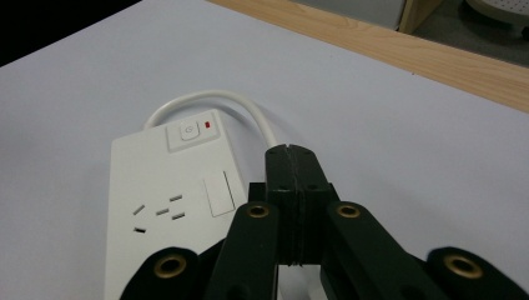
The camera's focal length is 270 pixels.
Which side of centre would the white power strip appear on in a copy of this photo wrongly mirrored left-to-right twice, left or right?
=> Left.
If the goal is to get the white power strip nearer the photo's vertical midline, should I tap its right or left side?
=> Left.
